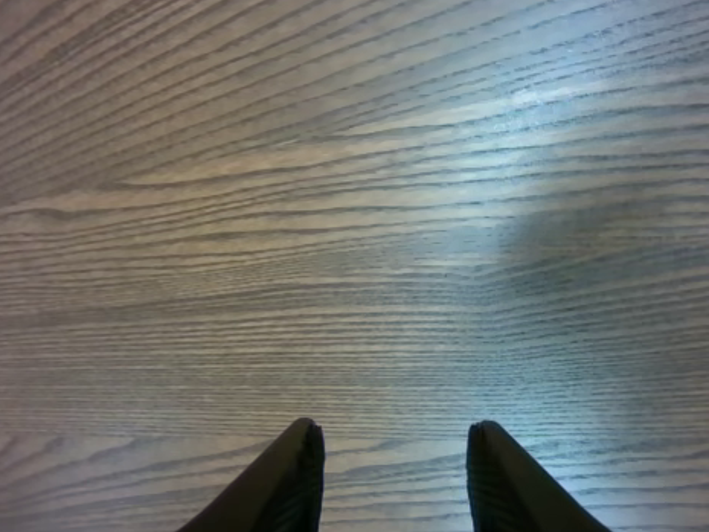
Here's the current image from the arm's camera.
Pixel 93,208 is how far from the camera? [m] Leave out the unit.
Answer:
0.309
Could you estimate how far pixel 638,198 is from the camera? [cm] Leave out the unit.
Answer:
19.7
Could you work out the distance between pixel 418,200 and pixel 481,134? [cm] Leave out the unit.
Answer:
4.1
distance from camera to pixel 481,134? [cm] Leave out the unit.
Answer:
21.6
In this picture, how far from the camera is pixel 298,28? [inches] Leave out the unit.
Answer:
9.3
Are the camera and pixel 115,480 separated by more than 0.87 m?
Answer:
No
